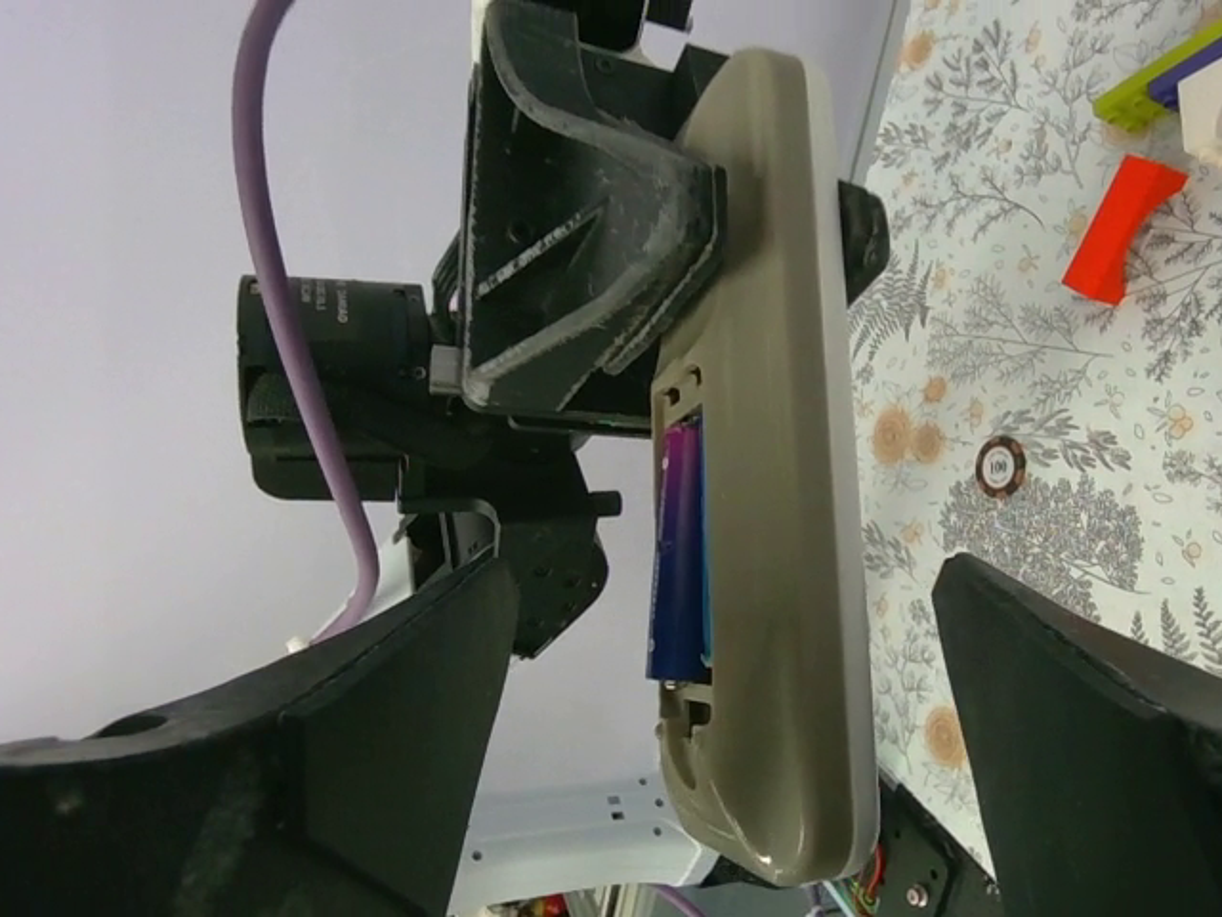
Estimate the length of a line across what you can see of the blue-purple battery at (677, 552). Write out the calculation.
True size ~ 4.3 cm
Edges: (677, 425), (677, 681)
Size in the image = 681 - 425 = 256 px
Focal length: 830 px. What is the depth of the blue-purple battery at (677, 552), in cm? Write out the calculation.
Distance from the camera = focal length * true size / size in the image = 830 * 4.3 / 256 = 13.9 cm
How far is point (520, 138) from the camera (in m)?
0.188
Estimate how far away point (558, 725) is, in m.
0.861
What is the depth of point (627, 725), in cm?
90.3
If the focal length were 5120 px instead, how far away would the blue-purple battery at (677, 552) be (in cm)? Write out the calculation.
Distance from the camera = focal length * true size / size in the image = 5120 * 4.3 / 256 = 86.0 cm
